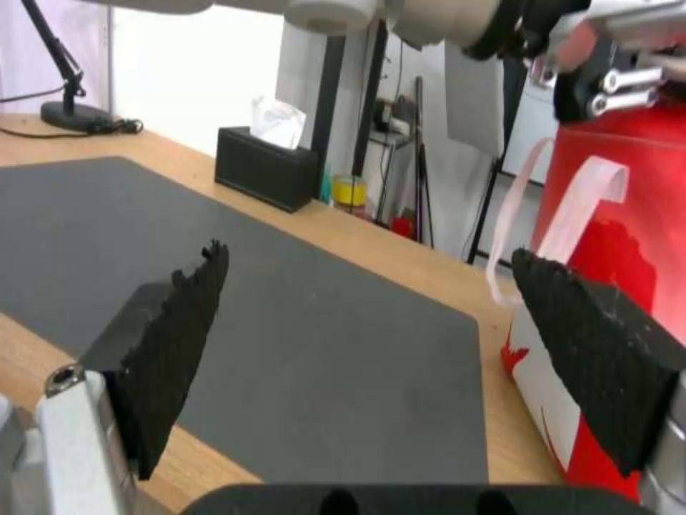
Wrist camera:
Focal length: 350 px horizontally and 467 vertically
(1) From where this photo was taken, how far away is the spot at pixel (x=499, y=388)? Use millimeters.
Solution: 456 millimeters
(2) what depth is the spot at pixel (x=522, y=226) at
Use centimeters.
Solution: 283 centimeters
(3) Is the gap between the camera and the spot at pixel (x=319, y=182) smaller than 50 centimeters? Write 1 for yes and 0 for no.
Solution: 0
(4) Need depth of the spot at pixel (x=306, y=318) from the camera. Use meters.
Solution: 0.47 meters
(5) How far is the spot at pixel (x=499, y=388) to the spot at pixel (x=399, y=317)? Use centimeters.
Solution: 15 centimeters
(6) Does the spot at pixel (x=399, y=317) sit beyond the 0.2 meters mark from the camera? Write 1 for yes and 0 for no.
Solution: 1
